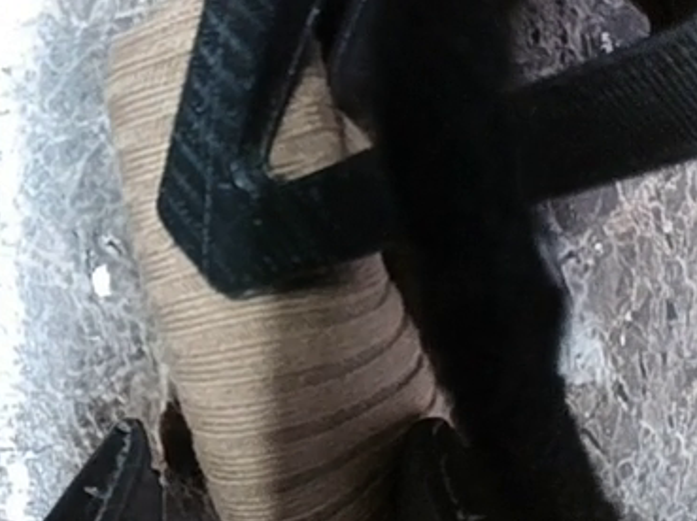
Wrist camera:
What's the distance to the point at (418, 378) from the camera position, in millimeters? 94 mm.
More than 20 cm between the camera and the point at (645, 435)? No.
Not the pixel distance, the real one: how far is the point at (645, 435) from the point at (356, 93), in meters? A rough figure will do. 0.10 m.
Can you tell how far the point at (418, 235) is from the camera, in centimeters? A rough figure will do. 6 cm.
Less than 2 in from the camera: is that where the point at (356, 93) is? No.
